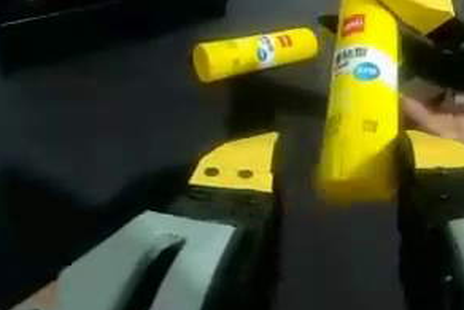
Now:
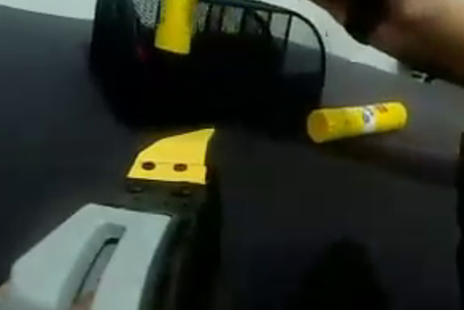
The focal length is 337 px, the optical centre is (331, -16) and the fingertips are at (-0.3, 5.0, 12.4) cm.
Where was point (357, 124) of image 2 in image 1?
[251, 61]
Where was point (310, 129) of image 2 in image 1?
[196, 64]
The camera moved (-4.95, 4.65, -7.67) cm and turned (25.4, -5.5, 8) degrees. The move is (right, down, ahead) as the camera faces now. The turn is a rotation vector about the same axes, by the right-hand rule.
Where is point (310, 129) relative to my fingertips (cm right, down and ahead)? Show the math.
In image 1: (196, 64)
Lens distortion: noticeable, but triangulation still works here
Corrected for the turn = (196, 64) rotated by (-25.4, 5.5, -8) degrees = (230, 269)
Disparity in y = 269 - 129 = 140 px
Pixels from centre = 269 - (-16) = 285 px
Depth = (focal length · move down - pixels from centre · move ahead) / disparity = (337 · 4.65 - 285 · (-7.67)) / 140 = (1567.05 - (-2185.95)) / 140 = 3753 / 140 = 26.8 cm
Right of the camera ≈ -1.8 cm
Down from the camera ≈ 12.4 cm
Offset = (right, down, depth) - fingertips = (-1.8, 12.4, 26.8) - (-0.3, 5.0, 12.4) = (-1.5, 7.4, 14.4) cm
Between the fingers? no
